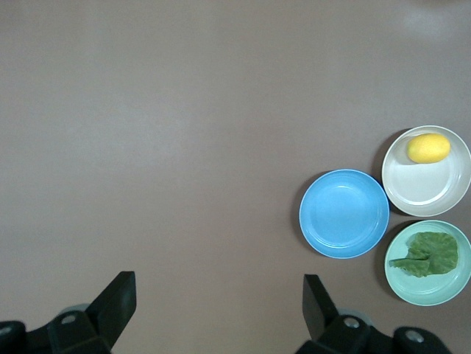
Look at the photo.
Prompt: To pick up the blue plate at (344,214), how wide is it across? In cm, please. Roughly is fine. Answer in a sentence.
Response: The real-world width of the blue plate at (344,214) is close to 19 cm.

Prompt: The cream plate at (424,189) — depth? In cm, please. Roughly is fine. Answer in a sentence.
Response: Looking through the camera, the cream plate at (424,189) is about 63 cm away.

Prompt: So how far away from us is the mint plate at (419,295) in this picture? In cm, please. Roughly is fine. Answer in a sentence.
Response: Relative to the camera, the mint plate at (419,295) sits at a depth of 63 cm.

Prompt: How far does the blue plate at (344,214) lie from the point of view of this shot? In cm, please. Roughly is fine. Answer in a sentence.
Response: Along the camera's viewing axis, the blue plate at (344,214) is 63 cm out.

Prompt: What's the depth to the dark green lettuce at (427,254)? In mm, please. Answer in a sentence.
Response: The camera sees the dark green lettuce at (427,254) at a depth of 615 mm.

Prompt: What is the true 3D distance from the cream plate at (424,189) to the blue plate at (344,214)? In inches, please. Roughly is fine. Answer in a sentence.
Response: The Euclidean distance from the cream plate at (424,189) to the blue plate at (344,214) measures 7 in.

